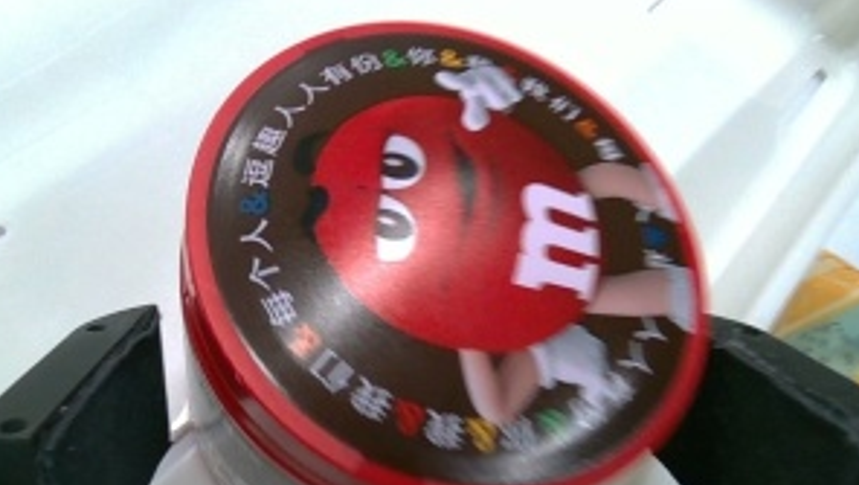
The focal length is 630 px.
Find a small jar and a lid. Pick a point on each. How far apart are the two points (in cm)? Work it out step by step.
Small jar: pixel (428, 291), depth ≈ 7.0 cm
Lid: pixel (442, 230), depth ≈ 7.3 cm
Offset in the image plane ≈ 0.8 cm
Depth offset = 7.3 − 7.0 = 0.3 cm
Total distance = √(offset in the image plane² + depth offset²) = √(0.8² + 0.3²) = 0.9 cm
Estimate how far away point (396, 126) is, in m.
0.08
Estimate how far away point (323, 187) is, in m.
0.07
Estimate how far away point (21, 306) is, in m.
0.14
